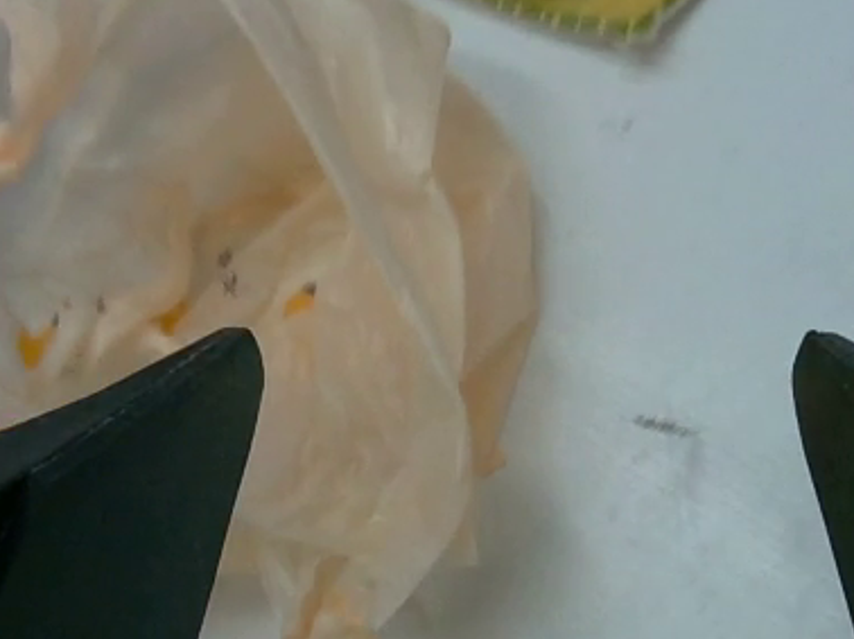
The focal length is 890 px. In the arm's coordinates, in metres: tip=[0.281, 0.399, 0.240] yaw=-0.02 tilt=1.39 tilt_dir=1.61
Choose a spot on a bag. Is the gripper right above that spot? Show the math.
Bag: pixel (215, 274)
Spot straight below the gripper: (709, 576)
Error right in the picture ≈ -0.245 m
Error up in the picture ≈ 0.160 m
Picture right, in the arm's axes = (cos(yaw), sin(yaw)) = (cos(-0.02), sin(-0.02)) = (1.000, -0.020)
Picture up, in the arm's axes = (-sin(yaw), cos(yaw)) = (0.020, 1.000)
Move = error right × picture right + error up × picture up = -0.245 × (1.000, -0.020) + 0.160 × (0.020, 1.000) = (-0.242, 0.165) m
Target = tip + move = (0.281, 0.399) + (-0.242, 0.165) = (0.039, 0.564) m
Distance to move = √((-0.242)² + 0.165²) = 0.293 m
Lined up (within 0.02 m)? 0.293 ≥ 0.02, so no
